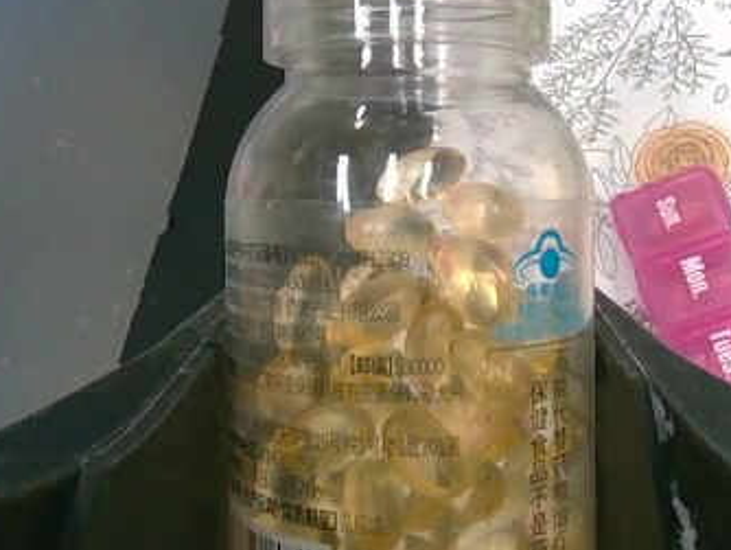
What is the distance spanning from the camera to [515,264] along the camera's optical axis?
0.324 feet

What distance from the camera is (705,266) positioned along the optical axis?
11.24 inches

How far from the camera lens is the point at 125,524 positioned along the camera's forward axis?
0.269 ft

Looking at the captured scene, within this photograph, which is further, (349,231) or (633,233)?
(633,233)

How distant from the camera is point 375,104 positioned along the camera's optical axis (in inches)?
3.92

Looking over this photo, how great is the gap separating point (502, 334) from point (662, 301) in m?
0.21

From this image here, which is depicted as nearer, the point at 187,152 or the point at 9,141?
the point at 187,152

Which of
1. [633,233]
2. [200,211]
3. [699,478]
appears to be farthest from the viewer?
[200,211]

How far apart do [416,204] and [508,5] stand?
0.087 ft

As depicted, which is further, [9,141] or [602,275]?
[9,141]

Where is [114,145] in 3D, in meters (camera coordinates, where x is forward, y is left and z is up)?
(0.472, 0.136, 0.071)

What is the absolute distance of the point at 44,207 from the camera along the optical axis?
47.3cm

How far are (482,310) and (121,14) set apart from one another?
48.5cm

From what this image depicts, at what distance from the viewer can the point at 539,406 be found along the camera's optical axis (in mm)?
103

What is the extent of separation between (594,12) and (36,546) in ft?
1.20

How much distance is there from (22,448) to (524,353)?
53mm

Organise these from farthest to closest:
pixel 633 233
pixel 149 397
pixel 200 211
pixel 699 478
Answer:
pixel 200 211 > pixel 633 233 > pixel 149 397 > pixel 699 478

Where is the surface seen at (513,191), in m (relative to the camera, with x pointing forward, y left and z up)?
(0.099, -0.017, 0.010)

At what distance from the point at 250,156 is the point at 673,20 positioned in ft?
1.01

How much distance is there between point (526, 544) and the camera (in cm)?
10.4

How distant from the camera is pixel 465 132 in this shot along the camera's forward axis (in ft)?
0.32

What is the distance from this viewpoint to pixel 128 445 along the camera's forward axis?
0.276 ft

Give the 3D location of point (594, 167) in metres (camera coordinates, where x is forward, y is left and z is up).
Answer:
(0.345, -0.094, 0.044)
